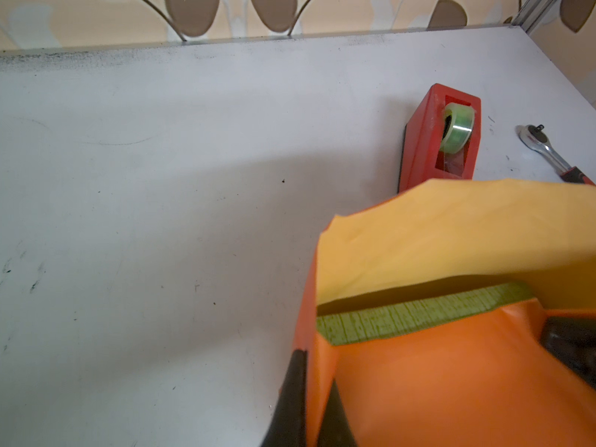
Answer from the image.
How far away does the point at x=24, y=418 sit from the point where this was shot?
=> 0.19 m.
Measure the point at x=364, y=113 to the point at x=24, y=418, straight line.
=> 0.42 m.
The point at x=173, y=424 or the point at x=595, y=126, which one's closer?
=> The point at x=173, y=424.
Checking: how far is the point at x=339, y=123 from my camera right now?
=> 0.32 m.
For the point at x=240, y=21 and the point at x=107, y=113, which is farther from the camera?
=> The point at x=240, y=21.
